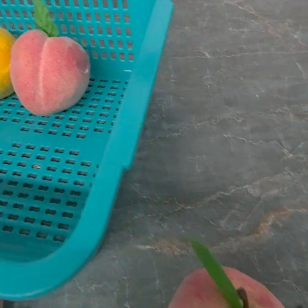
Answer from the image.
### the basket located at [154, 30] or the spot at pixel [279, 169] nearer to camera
Pretty sure it's the basket located at [154, 30].

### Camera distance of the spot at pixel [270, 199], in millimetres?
It's 251 millimetres away.

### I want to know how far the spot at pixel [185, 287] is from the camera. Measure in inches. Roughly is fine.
I'd say 7 inches.

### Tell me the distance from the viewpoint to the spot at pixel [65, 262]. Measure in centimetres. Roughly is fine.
14 centimetres.

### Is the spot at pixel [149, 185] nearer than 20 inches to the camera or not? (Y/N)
Y

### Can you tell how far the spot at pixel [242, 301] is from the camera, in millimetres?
The spot at pixel [242, 301] sits about 163 millimetres away.

